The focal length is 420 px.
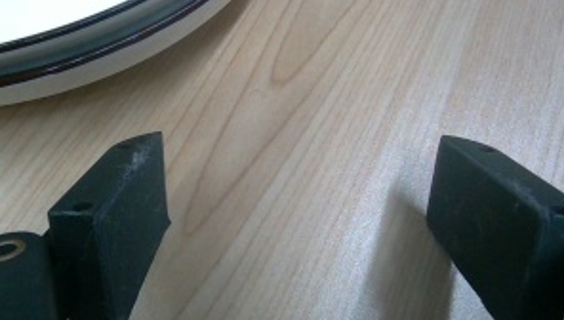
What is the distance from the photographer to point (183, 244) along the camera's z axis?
0.10 m

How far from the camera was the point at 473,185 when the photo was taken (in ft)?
0.26

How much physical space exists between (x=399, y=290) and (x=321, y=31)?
3.16 inches

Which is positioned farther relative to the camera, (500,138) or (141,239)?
(500,138)

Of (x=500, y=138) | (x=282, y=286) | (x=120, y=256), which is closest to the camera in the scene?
(x=120, y=256)

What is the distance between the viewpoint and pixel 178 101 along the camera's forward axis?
11.8 centimetres

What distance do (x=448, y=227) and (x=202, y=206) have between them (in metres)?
0.06

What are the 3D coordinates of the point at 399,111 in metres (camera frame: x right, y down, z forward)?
(0.033, -0.014, 0.120)

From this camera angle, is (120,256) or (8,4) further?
(8,4)

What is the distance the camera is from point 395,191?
0.360 feet

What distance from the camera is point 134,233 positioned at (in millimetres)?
75

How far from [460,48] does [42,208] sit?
129mm

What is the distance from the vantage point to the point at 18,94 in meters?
0.09

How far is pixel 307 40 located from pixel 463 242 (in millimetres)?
78

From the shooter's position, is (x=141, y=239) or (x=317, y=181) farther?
(x=317, y=181)

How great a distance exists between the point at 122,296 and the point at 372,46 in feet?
0.33

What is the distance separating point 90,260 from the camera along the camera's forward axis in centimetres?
6.4

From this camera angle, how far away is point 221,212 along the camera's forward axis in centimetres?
10.5

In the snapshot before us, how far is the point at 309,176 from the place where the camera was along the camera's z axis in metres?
0.11

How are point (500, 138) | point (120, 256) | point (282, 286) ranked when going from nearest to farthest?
point (120, 256) → point (282, 286) → point (500, 138)

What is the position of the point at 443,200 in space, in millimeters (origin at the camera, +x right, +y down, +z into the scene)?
(33, 9, 88)

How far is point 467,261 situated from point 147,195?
0.205 ft

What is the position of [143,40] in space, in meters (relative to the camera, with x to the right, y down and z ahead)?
(-0.030, -0.026, 0.089)
